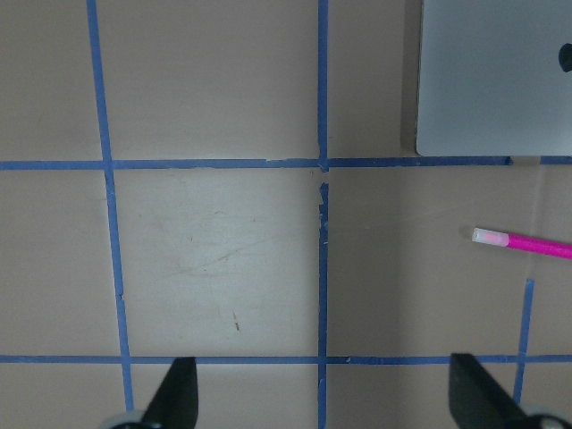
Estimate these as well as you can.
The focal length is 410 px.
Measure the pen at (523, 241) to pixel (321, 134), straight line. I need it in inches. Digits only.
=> 10.2
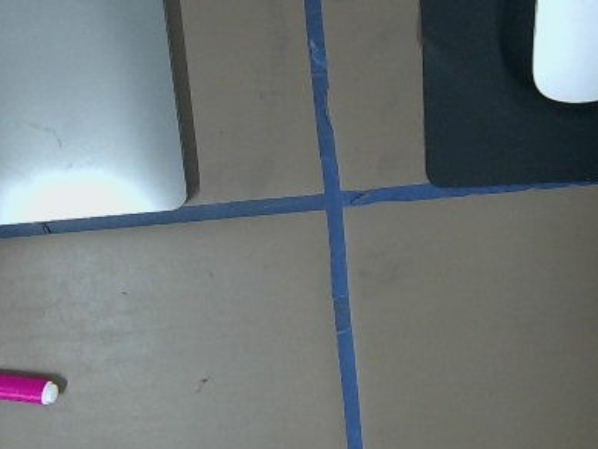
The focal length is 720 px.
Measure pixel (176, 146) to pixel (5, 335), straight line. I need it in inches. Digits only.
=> 6.7
